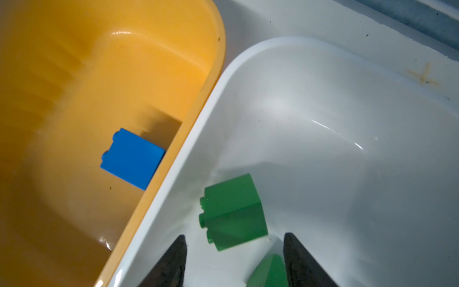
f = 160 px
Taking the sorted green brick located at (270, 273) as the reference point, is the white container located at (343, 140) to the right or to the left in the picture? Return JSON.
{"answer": "right"}

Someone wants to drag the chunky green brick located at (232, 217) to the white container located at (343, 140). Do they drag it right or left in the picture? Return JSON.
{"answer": "right"}

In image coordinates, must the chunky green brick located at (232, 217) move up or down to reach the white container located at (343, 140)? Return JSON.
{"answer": "up"}

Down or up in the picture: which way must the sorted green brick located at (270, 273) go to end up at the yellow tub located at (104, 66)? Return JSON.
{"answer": "up"}

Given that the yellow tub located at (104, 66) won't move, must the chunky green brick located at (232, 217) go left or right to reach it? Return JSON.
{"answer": "left"}

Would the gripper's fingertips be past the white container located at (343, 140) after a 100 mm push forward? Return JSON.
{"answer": true}

